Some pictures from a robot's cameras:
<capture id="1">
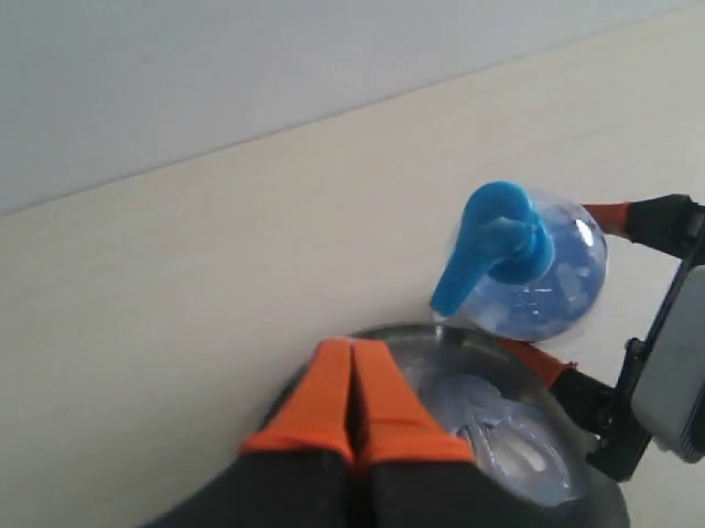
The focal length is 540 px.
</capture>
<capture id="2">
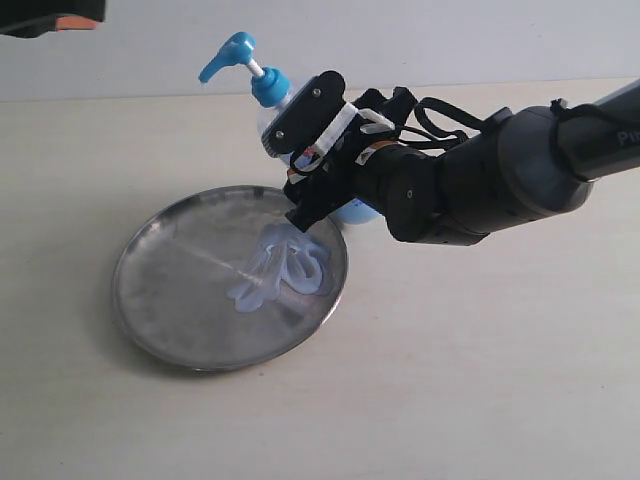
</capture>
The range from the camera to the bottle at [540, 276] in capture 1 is 27.7 centimeters.
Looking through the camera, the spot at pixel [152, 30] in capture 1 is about 43.8 centimeters away.
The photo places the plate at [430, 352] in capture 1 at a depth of 42.7 centimeters.
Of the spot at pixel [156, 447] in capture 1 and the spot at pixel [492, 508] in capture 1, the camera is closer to the spot at pixel [492, 508] in capture 1.
